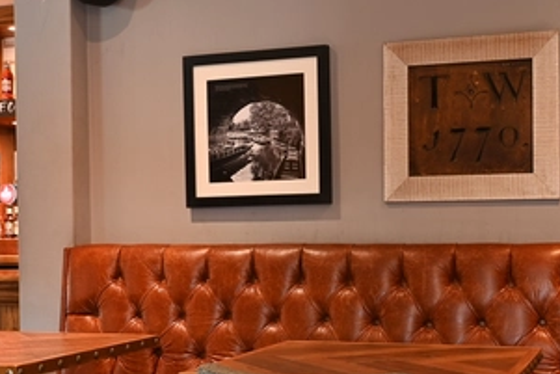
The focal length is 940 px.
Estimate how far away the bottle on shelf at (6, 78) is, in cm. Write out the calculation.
Endpoints: (7, 62), (7, 99)
Real size ≈ 24.6 cm
Apparent size = 99 - 62 = 37 px
Depth = focal length · real size / apparent size = 940 · 24.6 / 37 = 625.0 cm
